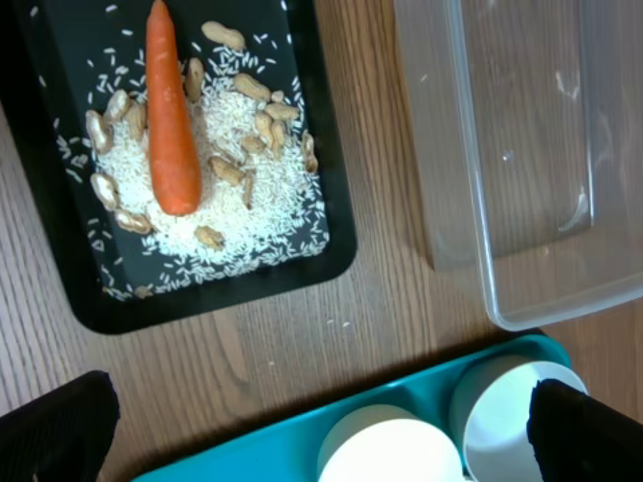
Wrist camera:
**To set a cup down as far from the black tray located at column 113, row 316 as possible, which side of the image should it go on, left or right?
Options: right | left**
right

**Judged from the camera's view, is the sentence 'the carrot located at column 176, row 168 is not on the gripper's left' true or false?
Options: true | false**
false

